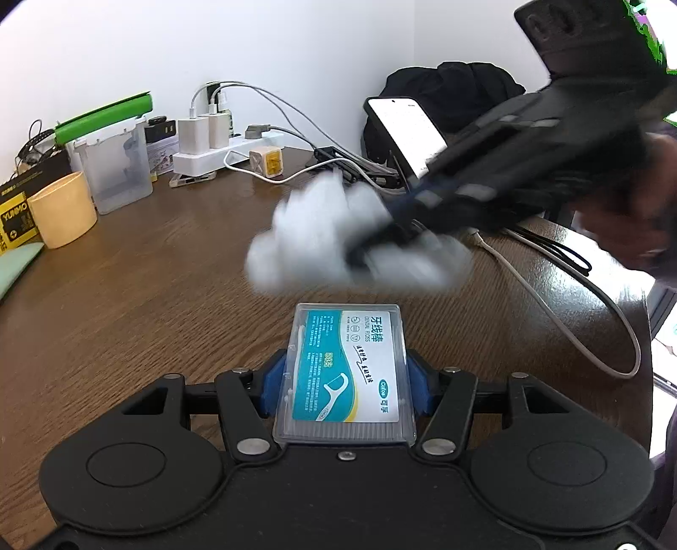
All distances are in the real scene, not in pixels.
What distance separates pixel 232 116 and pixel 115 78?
29.1 centimetres

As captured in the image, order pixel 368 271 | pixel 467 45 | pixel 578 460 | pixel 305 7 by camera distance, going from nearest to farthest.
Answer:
1. pixel 578 460
2. pixel 368 271
3. pixel 305 7
4. pixel 467 45

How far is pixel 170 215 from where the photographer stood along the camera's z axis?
326 mm

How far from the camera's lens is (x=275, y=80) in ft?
2.09

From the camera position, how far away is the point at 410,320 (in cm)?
19.3

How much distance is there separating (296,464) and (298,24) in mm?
864

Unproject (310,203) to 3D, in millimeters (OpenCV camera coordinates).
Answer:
(-18, -37, 155)

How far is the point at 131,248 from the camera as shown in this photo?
0.881 ft

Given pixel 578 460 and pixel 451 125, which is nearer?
pixel 578 460

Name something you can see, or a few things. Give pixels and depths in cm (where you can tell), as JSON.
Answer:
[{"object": "smartphone", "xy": [406, 131], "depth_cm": 28.2}, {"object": "clear plastic dental floss box", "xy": [345, 372]}, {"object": "white cable", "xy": [627, 327]}, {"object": "green lid", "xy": [105, 118], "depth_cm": 28.8}, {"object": "yellow cup", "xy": [64, 212]}, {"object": "tissue", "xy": [305, 241], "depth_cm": 14.7}]

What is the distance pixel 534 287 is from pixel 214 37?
714 millimetres

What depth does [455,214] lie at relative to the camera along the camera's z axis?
0.363ft

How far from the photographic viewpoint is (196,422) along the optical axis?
12.9cm

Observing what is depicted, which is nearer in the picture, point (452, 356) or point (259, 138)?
point (452, 356)

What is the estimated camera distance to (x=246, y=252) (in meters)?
0.26

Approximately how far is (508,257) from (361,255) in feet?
0.57

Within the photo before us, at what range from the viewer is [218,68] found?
1.713ft

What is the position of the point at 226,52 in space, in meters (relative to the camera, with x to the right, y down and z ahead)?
(-0.260, -0.484, 0.514)
